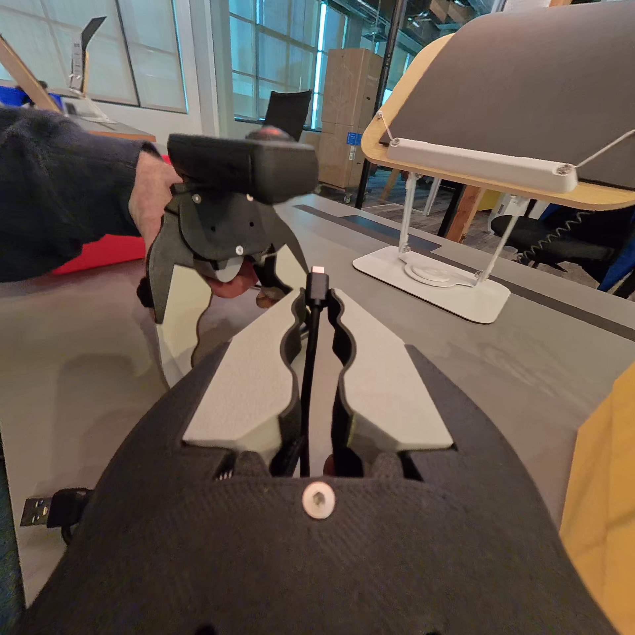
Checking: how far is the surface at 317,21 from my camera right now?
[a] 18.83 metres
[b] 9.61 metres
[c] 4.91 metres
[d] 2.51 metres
[c]
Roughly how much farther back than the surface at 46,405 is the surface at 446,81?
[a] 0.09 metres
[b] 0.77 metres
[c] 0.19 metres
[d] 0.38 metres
[c]
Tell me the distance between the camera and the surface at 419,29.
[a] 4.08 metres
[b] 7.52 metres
[a]
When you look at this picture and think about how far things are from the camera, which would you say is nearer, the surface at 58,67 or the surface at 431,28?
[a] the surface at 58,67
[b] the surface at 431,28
[a]
